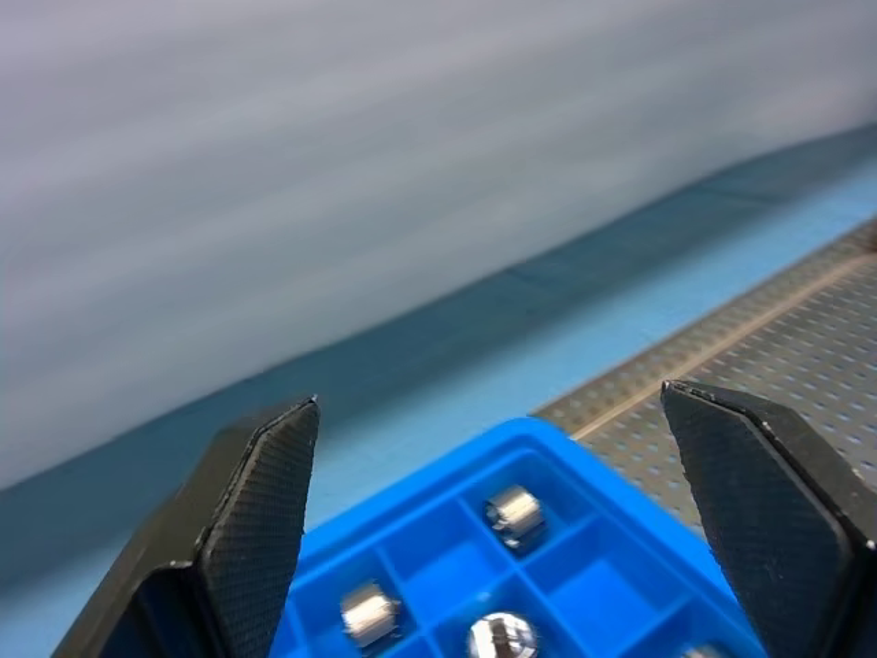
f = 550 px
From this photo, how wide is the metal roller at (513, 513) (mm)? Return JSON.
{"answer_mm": 28}
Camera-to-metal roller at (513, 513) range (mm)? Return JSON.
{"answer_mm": 295}
